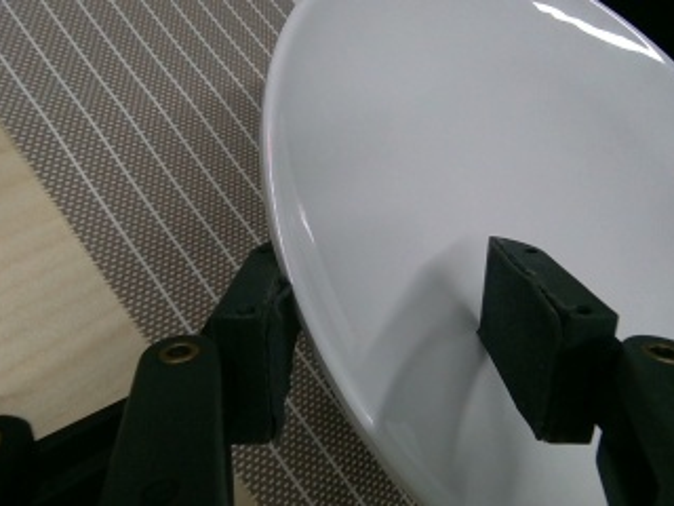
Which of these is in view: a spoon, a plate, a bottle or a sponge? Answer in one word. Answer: Plate
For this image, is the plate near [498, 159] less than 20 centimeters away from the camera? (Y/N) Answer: Y
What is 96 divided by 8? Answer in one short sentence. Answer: 96 divided by 8 is 12.
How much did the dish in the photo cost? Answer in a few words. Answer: Can't tell from the photo.
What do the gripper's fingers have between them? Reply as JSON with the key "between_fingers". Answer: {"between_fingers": "rim of a white plate"}
